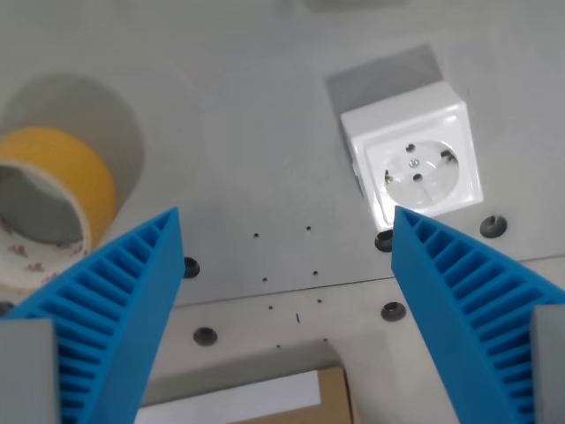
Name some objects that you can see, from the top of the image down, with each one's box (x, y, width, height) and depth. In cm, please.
- white power socket: [341, 81, 142, 150]; 30.2 cm
- yellow tape roll: [0, 127, 117, 164]; 30.0 cm

